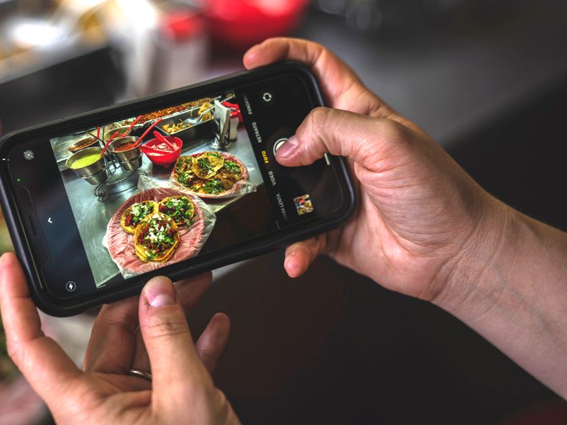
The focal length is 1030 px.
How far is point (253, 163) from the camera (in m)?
0.460
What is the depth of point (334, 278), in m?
0.534
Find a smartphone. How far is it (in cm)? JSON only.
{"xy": [165, 187], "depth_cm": 43.4}
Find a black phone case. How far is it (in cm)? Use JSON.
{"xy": [171, 273], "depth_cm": 44.0}
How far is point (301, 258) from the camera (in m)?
0.460
